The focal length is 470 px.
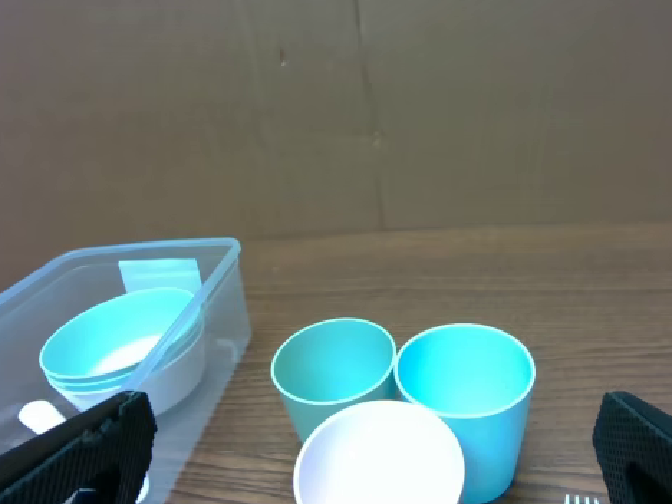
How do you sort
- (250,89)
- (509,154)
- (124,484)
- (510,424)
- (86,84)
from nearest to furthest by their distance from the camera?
(124,484) < (510,424) < (509,154) < (250,89) < (86,84)

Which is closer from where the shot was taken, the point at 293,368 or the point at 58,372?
the point at 293,368

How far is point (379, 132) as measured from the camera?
0.57 meters

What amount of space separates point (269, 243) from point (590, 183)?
426 millimetres

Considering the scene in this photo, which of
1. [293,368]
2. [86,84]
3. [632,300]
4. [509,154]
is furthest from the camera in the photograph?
[86,84]

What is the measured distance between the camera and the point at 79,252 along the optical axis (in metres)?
0.46

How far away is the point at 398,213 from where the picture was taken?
619 millimetres

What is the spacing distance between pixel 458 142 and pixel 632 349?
30.4 cm

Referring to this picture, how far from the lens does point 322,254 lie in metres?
0.60

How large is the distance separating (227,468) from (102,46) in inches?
21.23

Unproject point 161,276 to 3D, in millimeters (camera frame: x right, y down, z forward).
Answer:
(-165, 23, 456)

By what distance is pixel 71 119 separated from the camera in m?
0.66

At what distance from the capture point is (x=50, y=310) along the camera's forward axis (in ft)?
1.42

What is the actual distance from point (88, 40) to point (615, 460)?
0.70 metres

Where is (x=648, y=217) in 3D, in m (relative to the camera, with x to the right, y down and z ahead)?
(0.383, -0.042, 0.542)

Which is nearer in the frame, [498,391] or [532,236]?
[498,391]

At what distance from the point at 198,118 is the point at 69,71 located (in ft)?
0.59

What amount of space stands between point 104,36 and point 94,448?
2.118 feet

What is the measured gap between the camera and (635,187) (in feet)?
1.74

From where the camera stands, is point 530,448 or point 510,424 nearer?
point 510,424

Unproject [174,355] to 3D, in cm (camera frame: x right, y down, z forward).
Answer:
(-10.4, 6.7, 30.9)

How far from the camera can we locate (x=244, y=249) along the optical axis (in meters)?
0.66

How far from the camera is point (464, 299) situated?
1.517 feet
